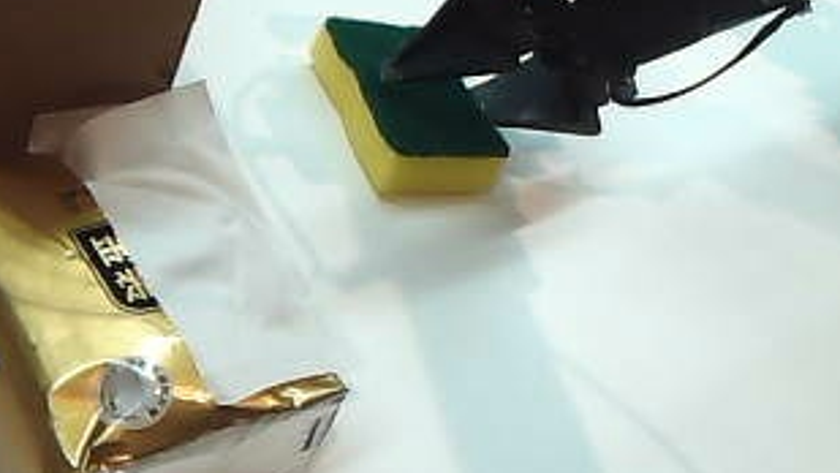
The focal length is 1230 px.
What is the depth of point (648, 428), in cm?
56.6
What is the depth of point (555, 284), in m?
0.613
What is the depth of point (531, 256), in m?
0.621
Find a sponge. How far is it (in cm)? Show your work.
Pixel: (425, 137)
Endpoints: (333, 19), (460, 192)
Size in pixels = √((460 - 333)² + (192 - 19)²) = 215 px
Real size ≈ 11.4 cm
Depth = focal length × real size / size in pixels = 1230 × 11.4 / 215 = 65.2 cm
